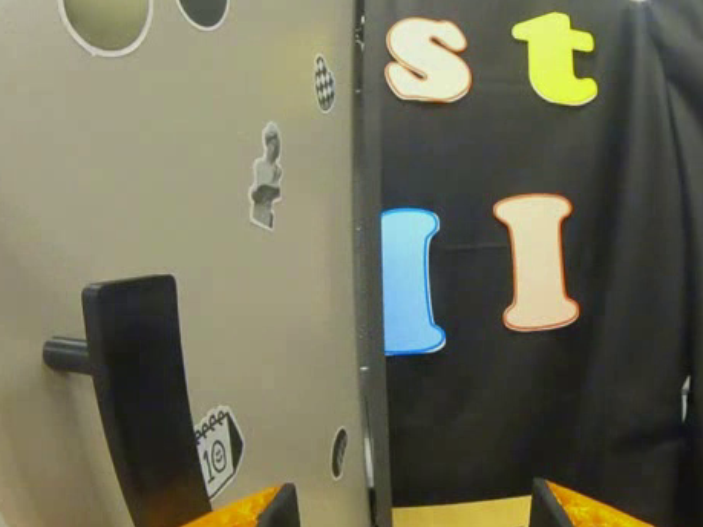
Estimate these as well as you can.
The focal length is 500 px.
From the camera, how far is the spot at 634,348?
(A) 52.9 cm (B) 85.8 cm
B
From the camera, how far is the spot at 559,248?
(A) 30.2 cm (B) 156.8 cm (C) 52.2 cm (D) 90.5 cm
D
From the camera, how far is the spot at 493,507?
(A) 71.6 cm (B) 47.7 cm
A
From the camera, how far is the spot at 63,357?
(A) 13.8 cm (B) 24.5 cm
A
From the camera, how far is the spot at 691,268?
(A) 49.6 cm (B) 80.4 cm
B
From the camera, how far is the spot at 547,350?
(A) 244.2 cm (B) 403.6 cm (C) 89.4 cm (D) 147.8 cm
C
